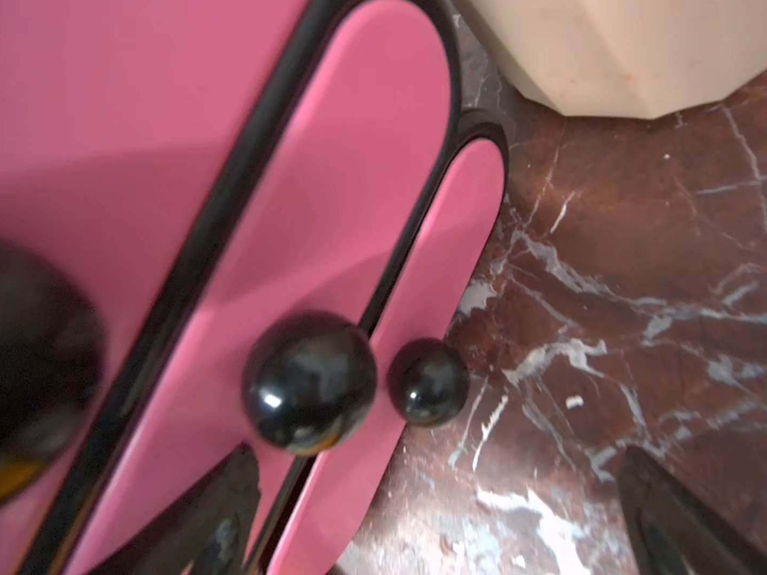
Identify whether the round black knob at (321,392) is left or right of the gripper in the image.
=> Left.
